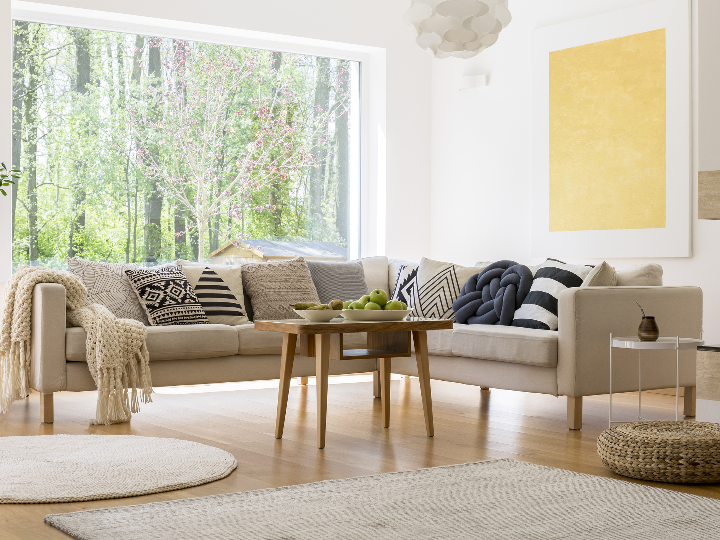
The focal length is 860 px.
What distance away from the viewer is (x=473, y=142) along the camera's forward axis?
658cm

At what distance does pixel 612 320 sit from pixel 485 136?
2.78 meters

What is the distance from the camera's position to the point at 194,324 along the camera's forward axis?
4.70 meters

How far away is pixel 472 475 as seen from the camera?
284 cm

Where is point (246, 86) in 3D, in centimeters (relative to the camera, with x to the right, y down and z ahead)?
(-85, -138, 647)

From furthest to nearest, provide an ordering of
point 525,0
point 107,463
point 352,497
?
point 525,0 > point 107,463 > point 352,497

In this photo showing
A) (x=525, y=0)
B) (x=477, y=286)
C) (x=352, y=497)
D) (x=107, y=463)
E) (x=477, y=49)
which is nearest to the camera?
(x=352, y=497)

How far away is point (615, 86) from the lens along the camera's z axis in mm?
5499

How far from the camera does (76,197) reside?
5.85 m

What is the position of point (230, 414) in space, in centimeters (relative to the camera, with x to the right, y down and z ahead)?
(-64, 72, 426)

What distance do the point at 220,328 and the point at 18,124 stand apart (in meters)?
2.26

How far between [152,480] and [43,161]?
361cm

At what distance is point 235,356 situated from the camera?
4604 millimetres

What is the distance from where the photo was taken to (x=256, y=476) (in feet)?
9.37

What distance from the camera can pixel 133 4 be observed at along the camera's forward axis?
19.0ft

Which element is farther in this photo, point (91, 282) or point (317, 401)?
point (91, 282)

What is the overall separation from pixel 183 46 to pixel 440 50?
2724mm

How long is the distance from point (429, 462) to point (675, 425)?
896 millimetres

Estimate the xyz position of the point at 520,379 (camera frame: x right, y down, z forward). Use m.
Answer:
(0.77, 0.53, 4.11)

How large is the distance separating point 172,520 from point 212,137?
14.5ft

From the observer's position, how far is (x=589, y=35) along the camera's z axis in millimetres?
5661

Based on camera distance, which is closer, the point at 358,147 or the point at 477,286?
the point at 477,286

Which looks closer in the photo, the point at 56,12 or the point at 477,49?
the point at 477,49
